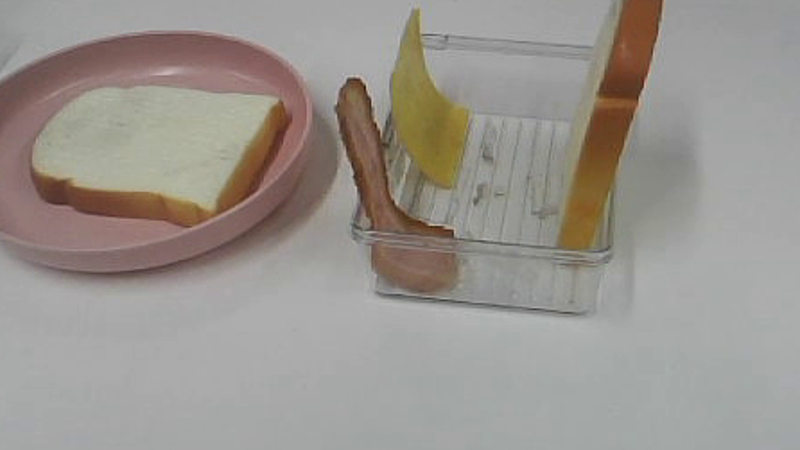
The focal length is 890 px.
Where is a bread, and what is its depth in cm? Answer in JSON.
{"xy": [147, 151], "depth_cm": 51.4}
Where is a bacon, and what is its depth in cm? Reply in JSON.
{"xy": [424, 271], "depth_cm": 46.5}
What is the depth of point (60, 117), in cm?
53.7
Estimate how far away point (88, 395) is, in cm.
44.0
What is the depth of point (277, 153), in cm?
54.6
